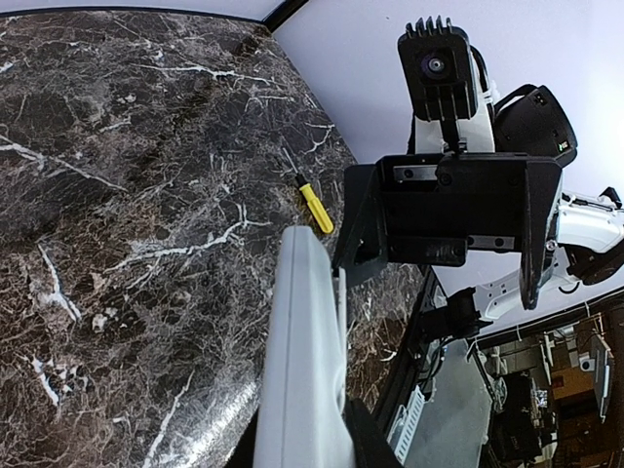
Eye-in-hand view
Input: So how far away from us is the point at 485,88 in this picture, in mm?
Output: About 157mm.
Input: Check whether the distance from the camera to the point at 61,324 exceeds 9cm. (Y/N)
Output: Y.
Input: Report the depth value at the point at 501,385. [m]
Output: About 2.993m.
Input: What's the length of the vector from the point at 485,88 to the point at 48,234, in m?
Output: About 0.337m.
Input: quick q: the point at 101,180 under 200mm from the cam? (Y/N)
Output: N.
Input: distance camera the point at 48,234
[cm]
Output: About 22.7cm.
